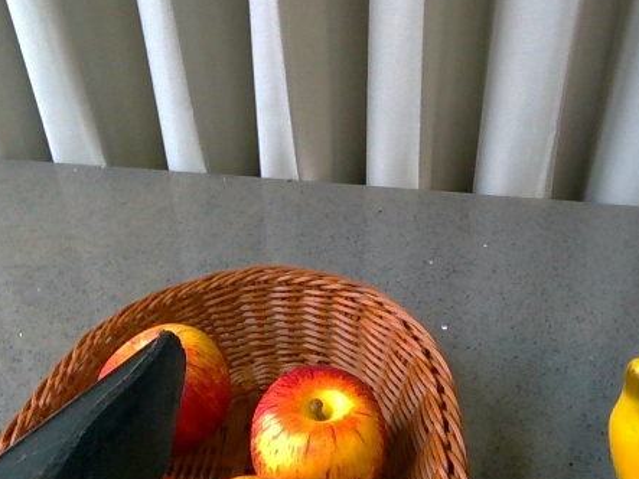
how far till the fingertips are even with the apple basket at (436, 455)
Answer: about 4.5 in
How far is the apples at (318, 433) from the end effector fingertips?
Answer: about 7.7 in
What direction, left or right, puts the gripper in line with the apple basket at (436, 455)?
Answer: right
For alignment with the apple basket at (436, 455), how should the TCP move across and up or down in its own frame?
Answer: right: 1.2 in, then down: 6.7 in
